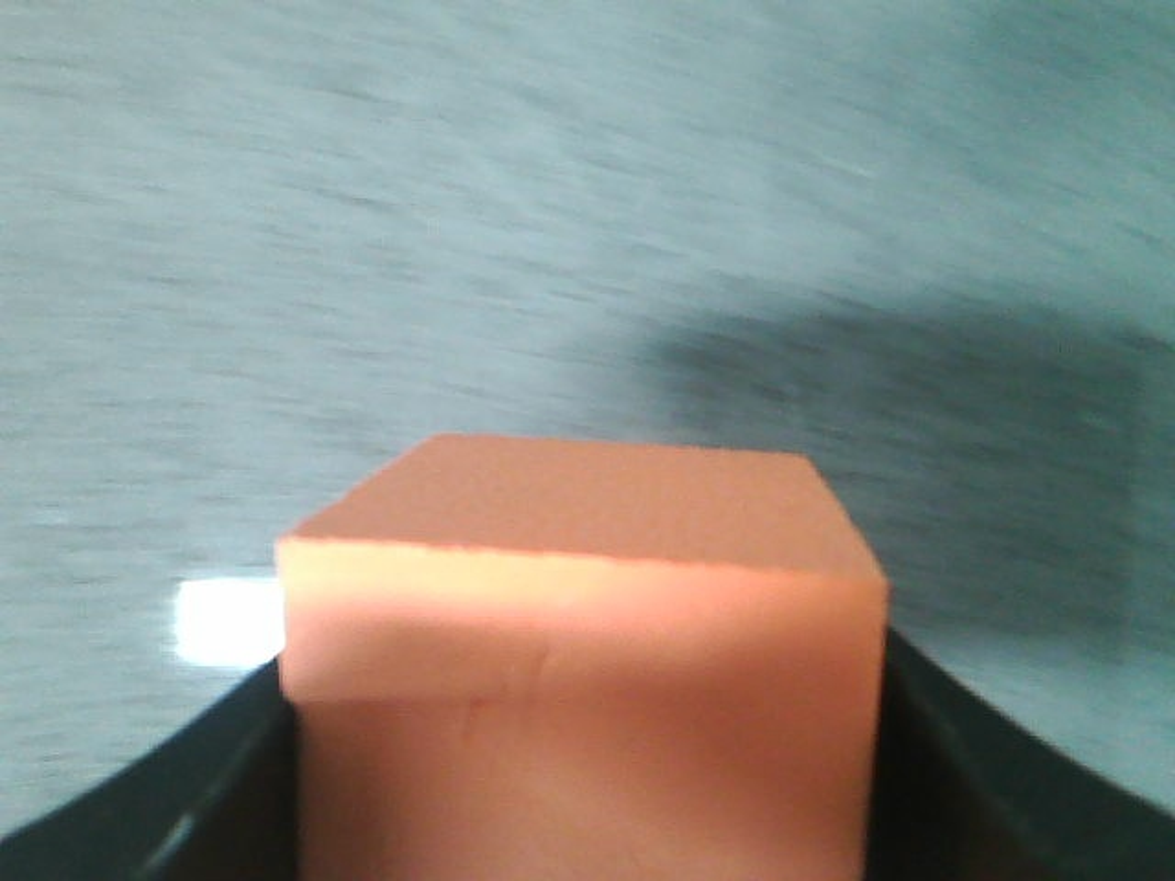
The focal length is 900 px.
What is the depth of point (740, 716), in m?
0.084
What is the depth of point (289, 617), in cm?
8.5
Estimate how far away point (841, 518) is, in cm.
9.9
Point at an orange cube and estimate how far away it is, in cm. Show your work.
Position in the image: (577, 659)
Edges: (281, 657), (882, 657)
Size in pixels = 882 − 281 = 601 px
Real size ≈ 5.5 cm
Depth = focal length × real size ÷ size in pixels = 900 × 5.5 ÷ 601 = 8.2 cm
